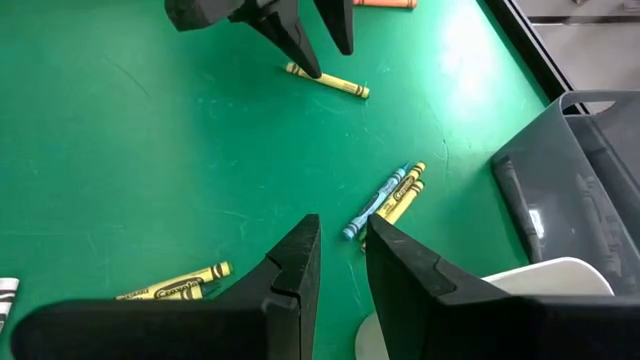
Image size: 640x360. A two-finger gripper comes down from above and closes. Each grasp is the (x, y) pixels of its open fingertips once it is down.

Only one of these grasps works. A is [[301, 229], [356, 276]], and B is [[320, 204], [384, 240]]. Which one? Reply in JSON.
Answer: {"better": "B", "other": "misses"}

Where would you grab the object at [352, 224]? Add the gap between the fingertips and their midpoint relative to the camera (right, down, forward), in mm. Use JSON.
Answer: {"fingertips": [[335, 215], [366, 242]], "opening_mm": 30, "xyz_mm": [25, 39, 243]}

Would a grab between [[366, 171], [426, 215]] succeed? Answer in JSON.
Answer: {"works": true}

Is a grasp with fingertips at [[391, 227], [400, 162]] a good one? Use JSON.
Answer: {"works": false, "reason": "slips"}

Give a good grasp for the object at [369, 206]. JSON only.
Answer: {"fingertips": [[376, 170], [419, 211]]}

